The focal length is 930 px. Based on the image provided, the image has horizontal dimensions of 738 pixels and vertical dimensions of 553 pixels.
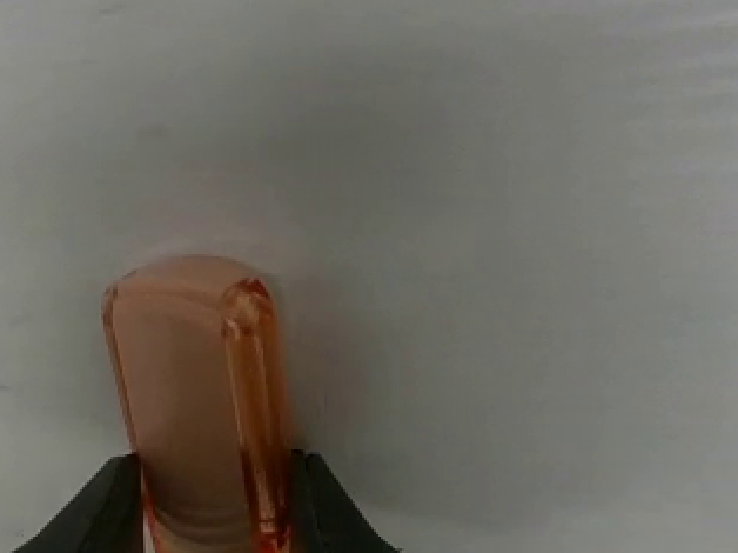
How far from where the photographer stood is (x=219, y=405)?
5.30 inches

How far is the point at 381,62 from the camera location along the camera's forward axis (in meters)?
0.123

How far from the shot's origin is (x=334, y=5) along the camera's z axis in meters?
0.121

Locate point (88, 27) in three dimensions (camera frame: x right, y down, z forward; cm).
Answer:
(-3.9, -3.4, 12.8)

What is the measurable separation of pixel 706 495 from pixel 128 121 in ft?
0.323

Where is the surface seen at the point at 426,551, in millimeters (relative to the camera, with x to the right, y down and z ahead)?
(9, 44, 149)

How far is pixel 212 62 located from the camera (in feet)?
0.416

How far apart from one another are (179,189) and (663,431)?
0.252ft

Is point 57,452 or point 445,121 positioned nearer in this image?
point 445,121

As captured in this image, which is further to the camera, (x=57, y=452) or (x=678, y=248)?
(x=57, y=452)

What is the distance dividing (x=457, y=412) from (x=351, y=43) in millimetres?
55

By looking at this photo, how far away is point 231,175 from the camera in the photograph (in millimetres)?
132

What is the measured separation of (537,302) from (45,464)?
0.293ft

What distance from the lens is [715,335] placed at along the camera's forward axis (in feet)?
0.421

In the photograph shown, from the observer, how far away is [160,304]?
5.20 inches

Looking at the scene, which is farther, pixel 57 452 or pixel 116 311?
pixel 57 452

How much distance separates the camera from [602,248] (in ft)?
0.415

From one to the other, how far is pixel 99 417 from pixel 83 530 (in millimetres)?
50

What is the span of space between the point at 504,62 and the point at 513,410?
49 mm

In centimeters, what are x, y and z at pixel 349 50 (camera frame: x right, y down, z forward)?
(-0.3, -2.9, 12.3)

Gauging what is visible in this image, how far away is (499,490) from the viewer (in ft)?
0.469
